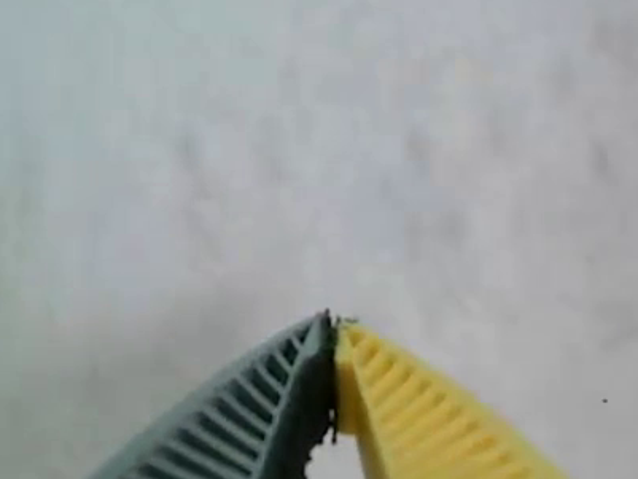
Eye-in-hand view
<question>Estimate the camera's range to pixel (248, 174). Measure in inches.</question>
<answer>Around 7.2 in</answer>
<question>From the camera, how far is pixel (435, 201) in inches?</question>
<answer>Around 6.8 in</answer>
<question>Could you check if pixel (513, 58) is closer to the camera than 4.9 in? True or false?</question>
<answer>False</answer>
<question>Where along the depth axis is pixel (443, 330), counting from the camera in inches?</question>
<answer>Around 6.4 in</answer>
<question>If you measured straight from pixel (549, 280) to pixel (369, 191) with a ruler, what would you get in inches?</question>
<answer>Around 1.9 in</answer>
<question>Let me know the depth of pixel (549, 280). Measure in inches.</question>
<answer>Around 6.4 in</answer>
